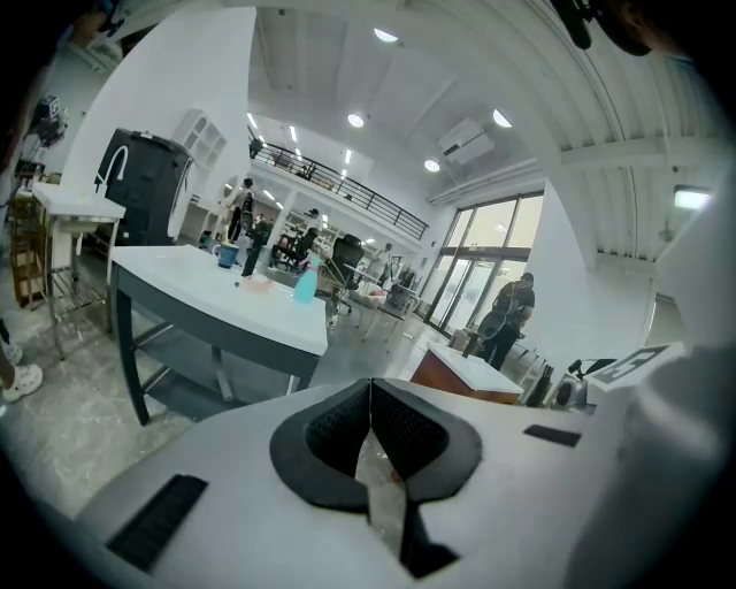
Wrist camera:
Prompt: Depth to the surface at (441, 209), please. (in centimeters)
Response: About 600.4 cm.

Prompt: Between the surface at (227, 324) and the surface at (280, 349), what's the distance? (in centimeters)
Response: 13.6 cm

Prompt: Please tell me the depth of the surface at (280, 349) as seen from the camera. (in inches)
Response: 14.7 in from the camera.

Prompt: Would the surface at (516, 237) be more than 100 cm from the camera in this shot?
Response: Yes

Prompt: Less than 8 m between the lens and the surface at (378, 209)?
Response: Yes

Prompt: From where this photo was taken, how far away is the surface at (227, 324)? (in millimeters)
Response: About 329 mm.

